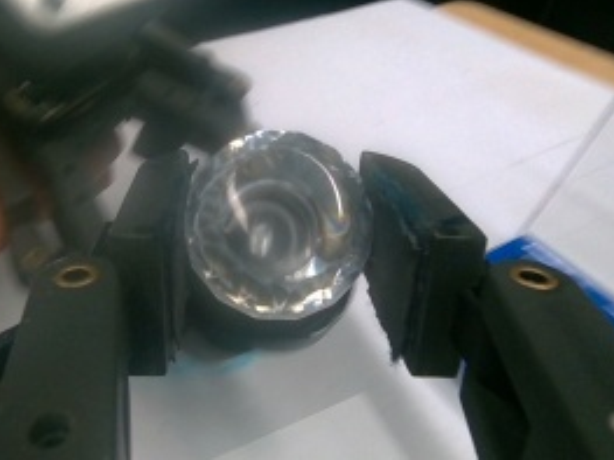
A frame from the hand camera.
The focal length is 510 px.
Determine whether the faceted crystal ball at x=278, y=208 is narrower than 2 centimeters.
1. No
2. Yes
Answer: 1
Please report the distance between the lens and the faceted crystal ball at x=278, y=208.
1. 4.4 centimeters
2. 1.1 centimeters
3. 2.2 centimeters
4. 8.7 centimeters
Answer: 4
